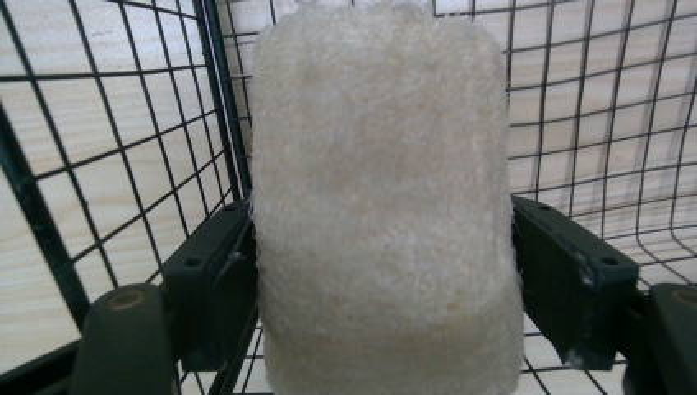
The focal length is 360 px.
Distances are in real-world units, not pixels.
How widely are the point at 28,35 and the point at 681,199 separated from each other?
0.242 metres

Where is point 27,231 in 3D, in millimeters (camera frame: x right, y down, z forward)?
(-129, 13, 142)

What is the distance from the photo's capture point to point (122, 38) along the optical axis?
0.117m

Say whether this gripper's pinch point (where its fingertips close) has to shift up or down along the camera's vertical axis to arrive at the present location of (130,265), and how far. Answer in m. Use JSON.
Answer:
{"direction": "down", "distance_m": 0.021}

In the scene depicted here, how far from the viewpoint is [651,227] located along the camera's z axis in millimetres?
142

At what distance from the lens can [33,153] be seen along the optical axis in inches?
5.14

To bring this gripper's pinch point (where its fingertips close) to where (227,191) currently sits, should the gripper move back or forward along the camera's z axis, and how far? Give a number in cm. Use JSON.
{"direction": "forward", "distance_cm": 2.2}

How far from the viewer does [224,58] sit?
0.386 ft

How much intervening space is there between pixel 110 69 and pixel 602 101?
0.172 m

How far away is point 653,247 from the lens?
14.6 centimetres

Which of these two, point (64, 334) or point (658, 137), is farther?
point (64, 334)

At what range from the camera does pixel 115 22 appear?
0.378 feet

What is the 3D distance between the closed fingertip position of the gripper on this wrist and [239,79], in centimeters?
6.7

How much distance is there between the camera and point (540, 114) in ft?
0.418

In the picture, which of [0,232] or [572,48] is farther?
[0,232]

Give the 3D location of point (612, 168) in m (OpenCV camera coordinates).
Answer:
(0.100, -0.011, 0.134)

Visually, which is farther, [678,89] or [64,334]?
[64,334]

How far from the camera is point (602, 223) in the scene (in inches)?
5.58

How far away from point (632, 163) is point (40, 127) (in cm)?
21.8

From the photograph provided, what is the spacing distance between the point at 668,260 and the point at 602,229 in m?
0.033

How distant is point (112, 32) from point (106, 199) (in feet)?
0.201

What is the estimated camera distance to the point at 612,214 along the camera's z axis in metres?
0.140

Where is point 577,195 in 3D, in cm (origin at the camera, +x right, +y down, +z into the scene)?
(8.9, -0.1, 13.8)

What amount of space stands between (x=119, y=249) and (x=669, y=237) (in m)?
0.225

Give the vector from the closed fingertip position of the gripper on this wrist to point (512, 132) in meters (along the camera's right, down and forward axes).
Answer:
(0.050, -0.031, 0.016)
